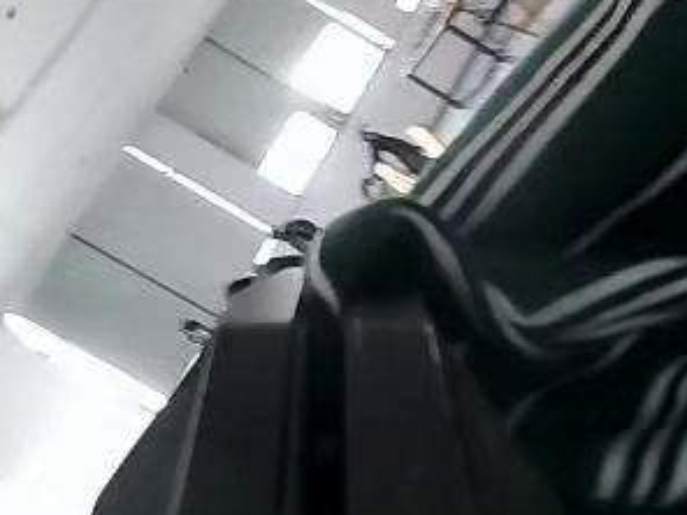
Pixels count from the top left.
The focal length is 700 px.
The camera depth at the surface at [479, 416] is 6.9 centimetres.
The picture puts the surface at [657, 175] at a depth of 10.5 centimetres.
The actual distance between the surface at [479, 416] and the surface at [476, 309] is close to 2.3 centimetres.
Seen from the camera, the surface at [555, 163] lies at a depth of 10.5 centimetres.
